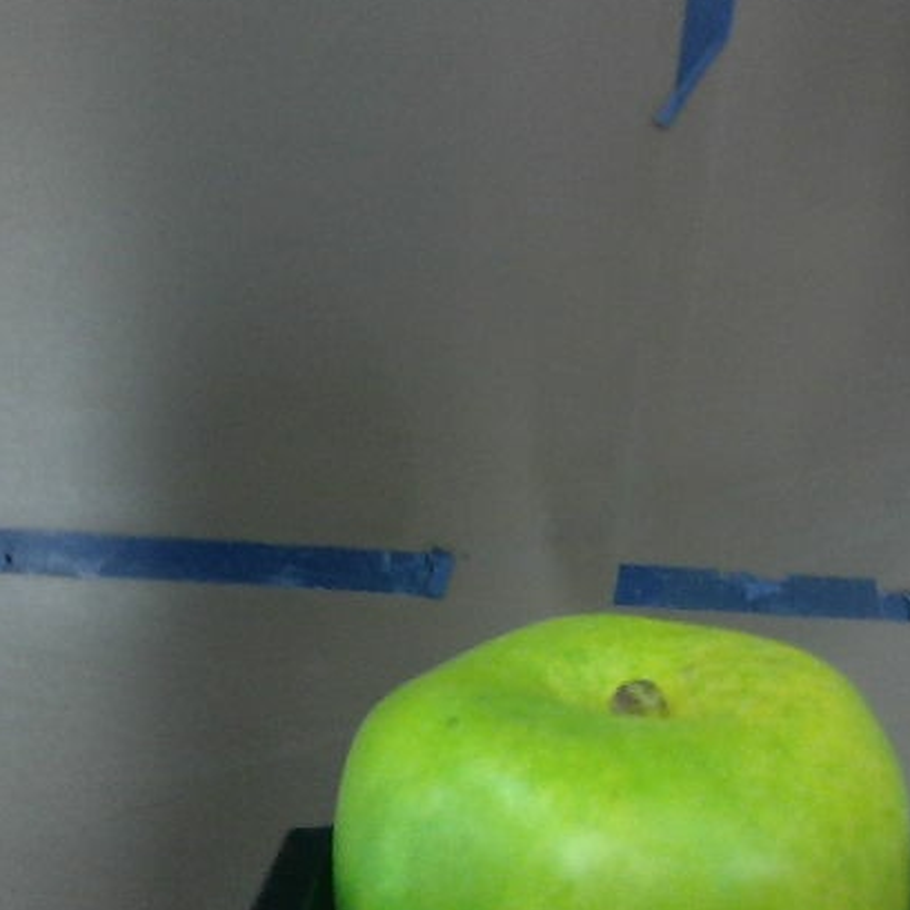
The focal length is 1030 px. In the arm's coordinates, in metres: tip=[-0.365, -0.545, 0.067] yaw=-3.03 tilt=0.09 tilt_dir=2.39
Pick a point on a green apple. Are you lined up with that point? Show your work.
Green apple: pixel (608, 815)
Spot straight below the gripper: (613, 856)
Error right in the image ~ -0.004 m
Error up in the image ~ 0.021 m
Image right, in the arm's axes = (cos(yaw), sin(yaw)) = (cos(-3.03), sin(-3.03)) = (-0.994, -0.111)
Image up, in the arm's axes = (-sin(yaw), cos(yaw)) = (0.111, -0.994)
Move = error right * image right + error up * image up = -0.004 * (-0.994, -0.111) + 0.021 * (0.111, -0.994) = (0.006, -0.020) m
New position = tip + move = (-0.365, -0.545) + (0.006, -0.020) = (-0.359, -0.565) m
Distance to move = sqrt(0.006**2 + (-0.020)**2) = 0.021 m
Lined up (within 0.02 m)? 0.021 >= 0.02, so no
